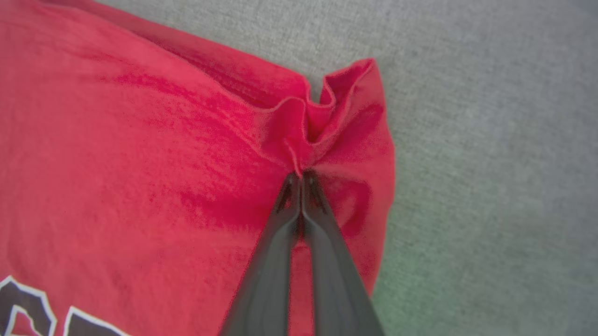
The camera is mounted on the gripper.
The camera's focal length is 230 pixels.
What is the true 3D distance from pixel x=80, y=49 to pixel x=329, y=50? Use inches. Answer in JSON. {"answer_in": 4.6}
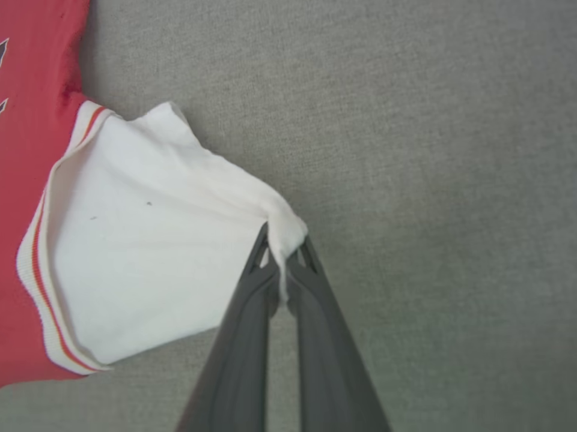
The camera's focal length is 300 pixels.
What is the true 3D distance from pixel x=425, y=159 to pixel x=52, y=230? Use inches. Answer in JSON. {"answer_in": 7.6}
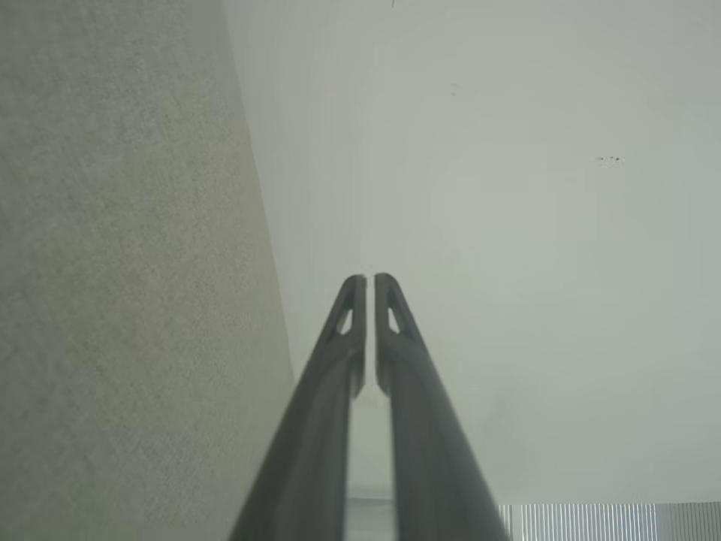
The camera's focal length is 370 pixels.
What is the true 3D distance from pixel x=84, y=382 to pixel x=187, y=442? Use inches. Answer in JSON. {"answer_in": 4.1}
